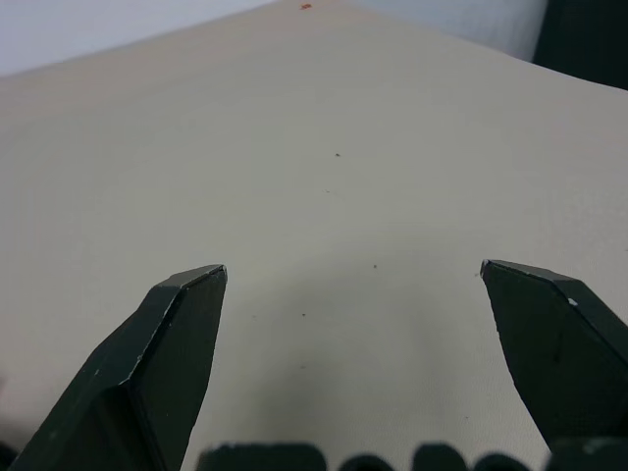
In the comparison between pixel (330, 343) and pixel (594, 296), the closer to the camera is pixel (594, 296).
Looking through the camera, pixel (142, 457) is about 2.5 inches away.
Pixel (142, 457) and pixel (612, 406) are 3.2 inches apart.
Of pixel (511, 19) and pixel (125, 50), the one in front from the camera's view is pixel (125, 50).
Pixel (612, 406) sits 2.6 inches from the camera.
